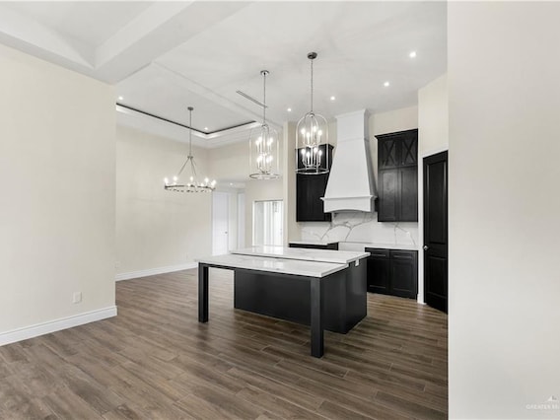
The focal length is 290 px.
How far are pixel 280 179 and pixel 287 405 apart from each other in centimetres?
654

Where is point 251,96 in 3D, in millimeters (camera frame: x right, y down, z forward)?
(-493, -1964, 4947)

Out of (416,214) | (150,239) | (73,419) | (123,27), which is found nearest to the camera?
(73,419)

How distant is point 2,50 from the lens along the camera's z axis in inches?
116

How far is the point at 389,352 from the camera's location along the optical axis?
2.88 m

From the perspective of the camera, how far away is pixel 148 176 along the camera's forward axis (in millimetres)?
6721

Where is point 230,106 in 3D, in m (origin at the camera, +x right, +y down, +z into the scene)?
(-0.93, -1.91, 5.31)

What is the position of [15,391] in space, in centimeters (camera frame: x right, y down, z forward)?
(-201, 138, 209)

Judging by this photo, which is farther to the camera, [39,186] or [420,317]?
[420,317]

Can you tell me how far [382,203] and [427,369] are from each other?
3.34 m

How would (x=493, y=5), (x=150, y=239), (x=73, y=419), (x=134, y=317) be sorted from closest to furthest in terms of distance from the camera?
(x=493, y=5), (x=73, y=419), (x=134, y=317), (x=150, y=239)

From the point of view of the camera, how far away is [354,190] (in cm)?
556

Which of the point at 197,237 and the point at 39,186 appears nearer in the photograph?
the point at 39,186

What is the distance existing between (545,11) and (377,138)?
4.28m

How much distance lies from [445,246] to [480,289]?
3094 millimetres

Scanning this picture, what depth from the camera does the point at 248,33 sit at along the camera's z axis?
126 inches

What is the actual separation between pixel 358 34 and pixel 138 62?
2577 mm

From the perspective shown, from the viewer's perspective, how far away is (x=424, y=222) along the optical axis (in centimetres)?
476

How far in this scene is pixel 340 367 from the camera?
2.57 meters

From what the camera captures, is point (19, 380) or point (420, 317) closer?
point (19, 380)

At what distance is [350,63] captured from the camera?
391cm

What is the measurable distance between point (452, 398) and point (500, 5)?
1.95m

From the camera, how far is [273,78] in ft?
14.1
